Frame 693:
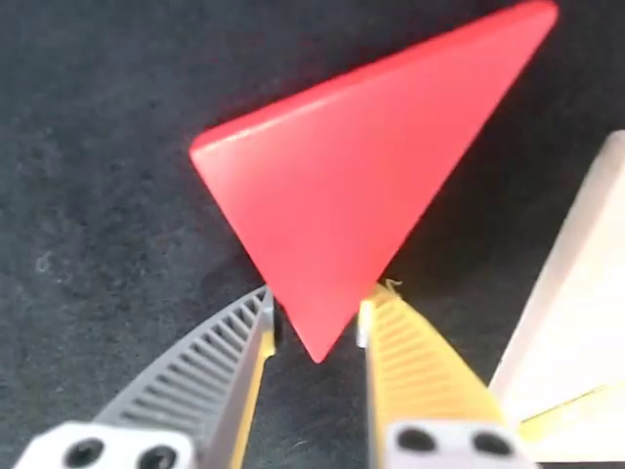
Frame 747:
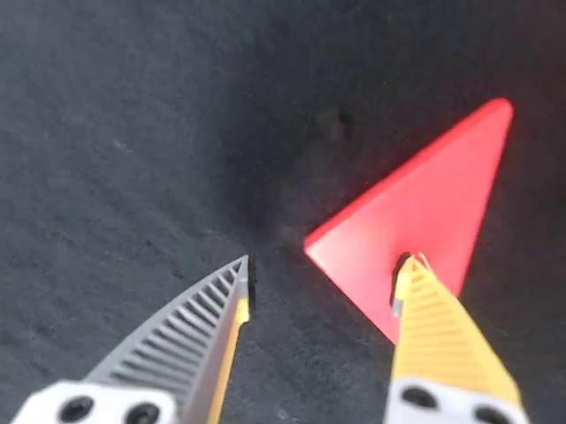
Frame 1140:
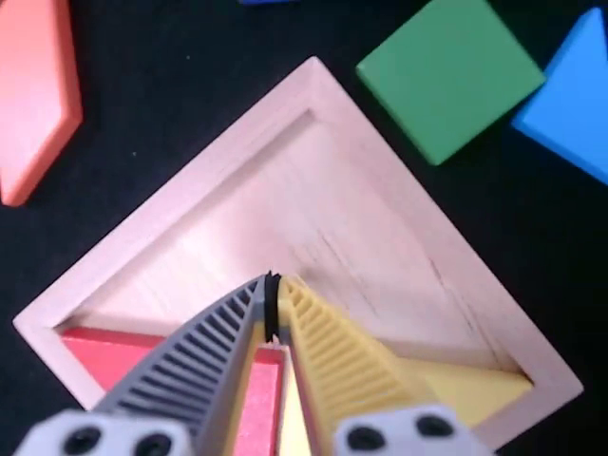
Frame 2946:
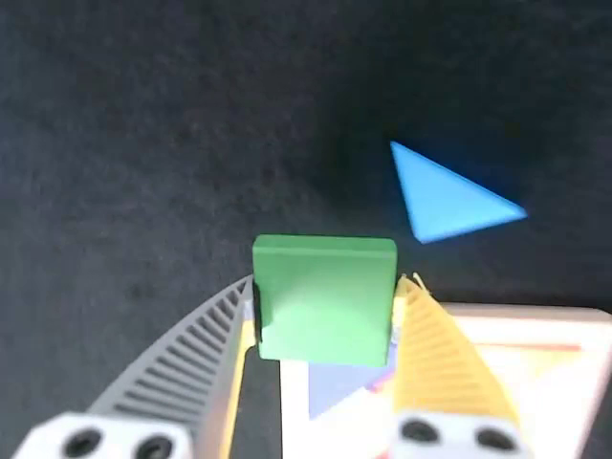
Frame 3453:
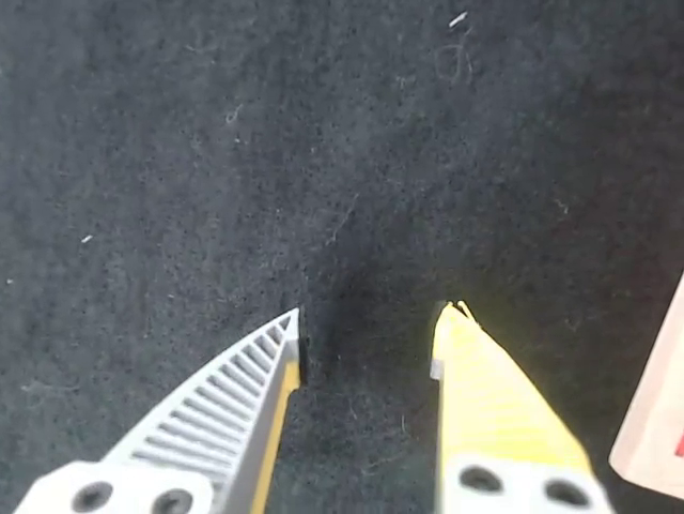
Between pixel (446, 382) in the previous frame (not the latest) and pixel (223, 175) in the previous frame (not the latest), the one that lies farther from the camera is pixel (223, 175) in the previous frame (not the latest).
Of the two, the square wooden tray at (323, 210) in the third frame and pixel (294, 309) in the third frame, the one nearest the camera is pixel (294, 309) in the third frame.
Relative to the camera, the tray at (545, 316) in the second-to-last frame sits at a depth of sixteen centimetres.
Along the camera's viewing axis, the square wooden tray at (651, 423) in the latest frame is thirteen centimetres out.
